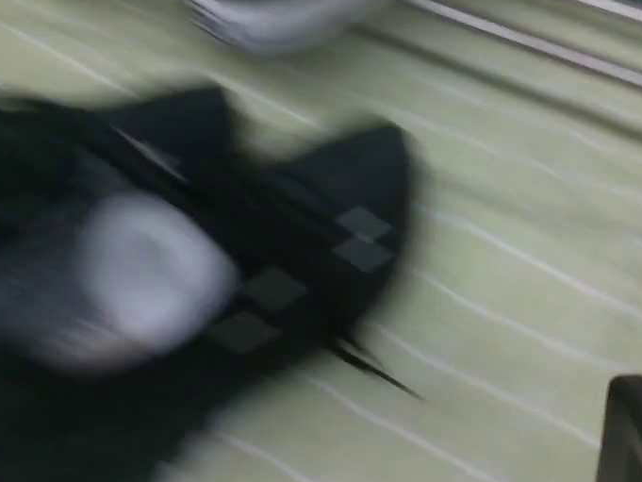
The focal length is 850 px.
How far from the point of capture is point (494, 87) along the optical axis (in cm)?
53.8

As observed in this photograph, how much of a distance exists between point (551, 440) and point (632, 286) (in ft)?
0.336

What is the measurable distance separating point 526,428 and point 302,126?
8.97 inches

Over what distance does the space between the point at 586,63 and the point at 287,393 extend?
0.322 metres

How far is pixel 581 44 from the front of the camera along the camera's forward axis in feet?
1.866

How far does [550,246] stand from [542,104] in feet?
0.415

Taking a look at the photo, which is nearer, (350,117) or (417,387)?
(417,387)

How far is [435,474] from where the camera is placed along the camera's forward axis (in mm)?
341

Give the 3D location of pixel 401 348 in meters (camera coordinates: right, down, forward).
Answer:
(0.036, 0.048, 0.386)

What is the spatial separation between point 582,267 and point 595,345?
1.93 inches

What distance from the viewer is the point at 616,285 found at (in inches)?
16.38

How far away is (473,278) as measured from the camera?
418 mm

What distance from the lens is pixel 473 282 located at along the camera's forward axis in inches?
16.39

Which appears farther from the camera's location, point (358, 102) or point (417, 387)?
point (358, 102)

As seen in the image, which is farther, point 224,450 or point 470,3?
point 470,3

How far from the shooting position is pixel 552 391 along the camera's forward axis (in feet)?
1.215

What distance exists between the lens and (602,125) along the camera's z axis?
0.510m

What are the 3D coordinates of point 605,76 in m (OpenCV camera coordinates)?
(0.181, -0.105, 0.548)

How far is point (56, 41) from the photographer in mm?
571

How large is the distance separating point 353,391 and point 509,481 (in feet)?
0.240

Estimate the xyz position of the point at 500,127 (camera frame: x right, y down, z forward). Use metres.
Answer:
(0.106, -0.067, 0.507)
